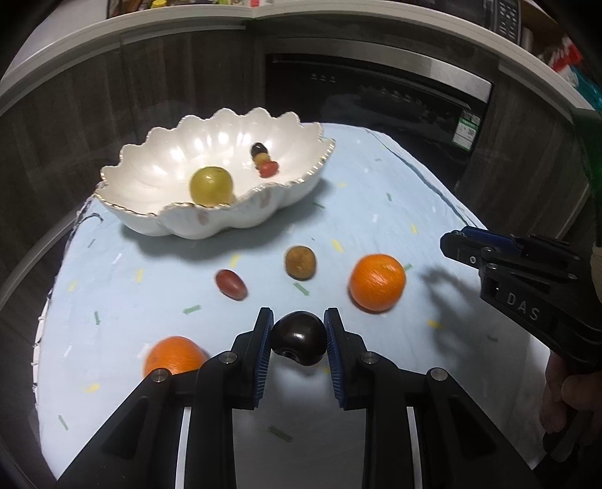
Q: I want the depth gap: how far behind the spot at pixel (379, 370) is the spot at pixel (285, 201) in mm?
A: 136
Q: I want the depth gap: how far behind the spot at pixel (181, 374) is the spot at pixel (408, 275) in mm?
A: 124
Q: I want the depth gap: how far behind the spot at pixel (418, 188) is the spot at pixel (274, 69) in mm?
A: 202
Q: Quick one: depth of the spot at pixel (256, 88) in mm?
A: 570
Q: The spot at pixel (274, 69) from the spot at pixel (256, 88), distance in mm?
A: 93
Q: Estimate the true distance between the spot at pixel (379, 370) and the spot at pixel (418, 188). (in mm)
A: 306
